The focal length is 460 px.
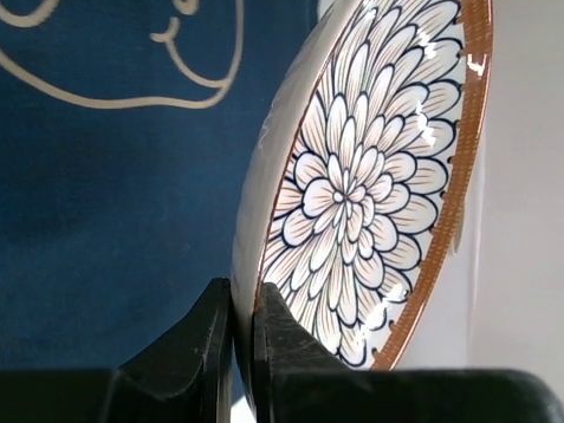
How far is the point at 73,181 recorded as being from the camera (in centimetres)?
23.6

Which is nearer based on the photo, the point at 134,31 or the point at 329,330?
the point at 329,330

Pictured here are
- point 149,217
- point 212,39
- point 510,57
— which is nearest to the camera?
point 149,217

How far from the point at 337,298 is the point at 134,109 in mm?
158

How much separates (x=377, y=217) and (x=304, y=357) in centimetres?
17.6

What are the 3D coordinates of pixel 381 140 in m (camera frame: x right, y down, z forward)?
(0.047, -0.034, 0.225)

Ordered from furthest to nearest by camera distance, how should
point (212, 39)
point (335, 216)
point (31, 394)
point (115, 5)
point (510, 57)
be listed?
point (510, 57), point (212, 39), point (115, 5), point (335, 216), point (31, 394)

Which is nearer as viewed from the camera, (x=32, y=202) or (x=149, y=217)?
(x=32, y=202)

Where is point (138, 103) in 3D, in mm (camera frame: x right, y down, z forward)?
(-84, -63, 271)

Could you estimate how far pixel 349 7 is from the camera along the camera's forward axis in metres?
0.12

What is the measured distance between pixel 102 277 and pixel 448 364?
73.4 centimetres

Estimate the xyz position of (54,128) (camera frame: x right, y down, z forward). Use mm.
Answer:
(-111, -41, 224)

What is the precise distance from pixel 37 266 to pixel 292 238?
13.2cm

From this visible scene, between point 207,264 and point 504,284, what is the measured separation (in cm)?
59.7

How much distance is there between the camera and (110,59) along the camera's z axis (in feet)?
0.82

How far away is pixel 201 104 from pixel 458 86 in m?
0.17

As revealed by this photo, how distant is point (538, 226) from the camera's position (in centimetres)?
72.2

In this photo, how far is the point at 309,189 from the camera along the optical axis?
17.8 cm

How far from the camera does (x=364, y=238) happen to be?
0.24 m

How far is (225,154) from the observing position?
35.0cm

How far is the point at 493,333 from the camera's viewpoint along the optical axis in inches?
30.64

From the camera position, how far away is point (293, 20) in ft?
1.40
